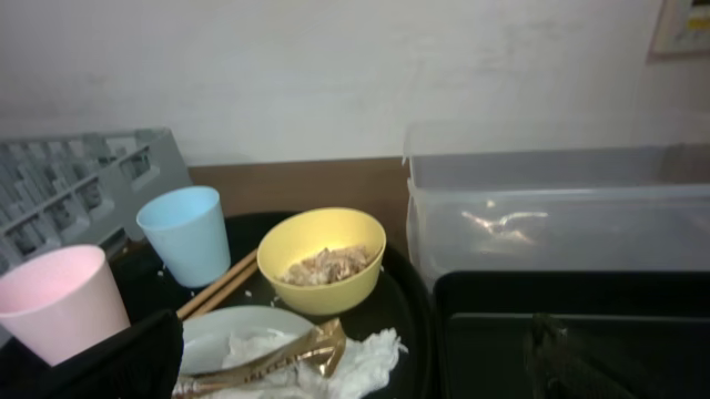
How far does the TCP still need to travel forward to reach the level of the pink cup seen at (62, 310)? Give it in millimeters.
126
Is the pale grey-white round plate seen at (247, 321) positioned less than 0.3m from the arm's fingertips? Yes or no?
Yes.
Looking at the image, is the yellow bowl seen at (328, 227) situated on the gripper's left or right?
left
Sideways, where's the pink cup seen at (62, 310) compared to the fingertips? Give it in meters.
left 0.209
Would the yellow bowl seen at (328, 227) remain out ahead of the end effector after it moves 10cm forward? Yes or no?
Yes.
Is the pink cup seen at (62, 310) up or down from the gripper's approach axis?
down
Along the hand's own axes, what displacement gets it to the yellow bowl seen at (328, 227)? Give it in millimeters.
left 26; down 117; forward 265
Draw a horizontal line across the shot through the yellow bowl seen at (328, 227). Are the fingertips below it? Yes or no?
Yes.
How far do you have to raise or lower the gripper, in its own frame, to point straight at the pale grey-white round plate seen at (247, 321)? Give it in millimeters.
down 150
